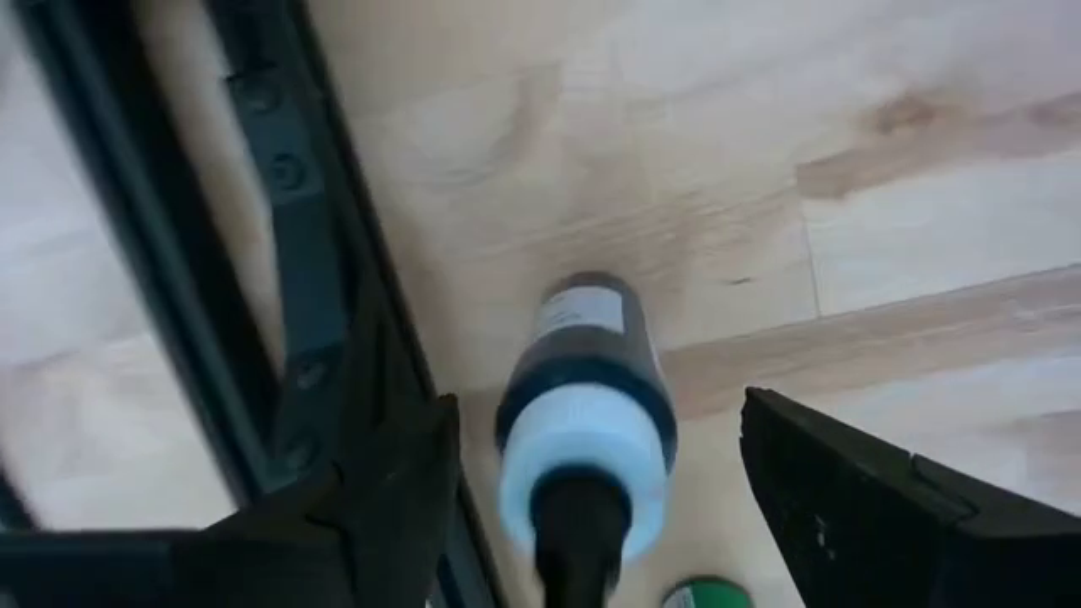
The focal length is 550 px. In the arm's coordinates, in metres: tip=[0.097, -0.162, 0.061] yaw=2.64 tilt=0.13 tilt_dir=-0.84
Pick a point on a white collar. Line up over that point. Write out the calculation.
White collar: at (586, 406)
Where the gripper would land: (595, 405)
Offset right in the image ≈ 0.000 m
Offset up in the image ≈ 0.009 m
Image right, in the arm's axes = (cos(yaw), sin(yaw)) = (cos(2.64), sin(2.64)) = (-0.877, 0.481)
Image up, in the arm's axes = (-sin(yaw), cos(yaw)) = (-0.481, -0.877)
Move = offset right * image right + offset up * image up = 0.000 * (-0.877, 0.481) + 0.009 * (-0.481, -0.877) = (-0.004, -0.008) m
Target = tip + move = (0.097, -0.162) + (-0.004, -0.008) = (0.093, -0.170) m
Distance to move = sqrt((-0.004)^2 + (-0.008)^2) = 0.009 m
Already lined up (within 0.02 m)? 0.009 < 0.02, so yes
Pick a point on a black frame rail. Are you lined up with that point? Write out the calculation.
Black frame rail: at (323, 321)
Where the gripper would land: (595, 405)
Offset right in the image ≈ -0.076 m
Offset up in the image ≈ 0.003 m
Image right, in the arm's axes = (cos(yaw), sin(yaw)) = (cos(2.64), sin(2.64)) = (-0.877, 0.481)
Image up, in the arm's axes = (-sin(yaw), cos(yaw)) = (-0.481, -0.877)
Move = offset right * image right + offset up * image up = -0.076 * (-0.877, 0.481) + 0.003 * (-0.481, -0.877) = (0.065, -0.039) m
Target = tip + move = (0.097, -0.162) + (0.065, -0.039) = (0.162, -0.201) m
Distance to move = sqrt(0.065^2 + (-0.039)^2) = 0.076 m
Lined up (within 0.02 m)? 0.076 >= 0.02, so no
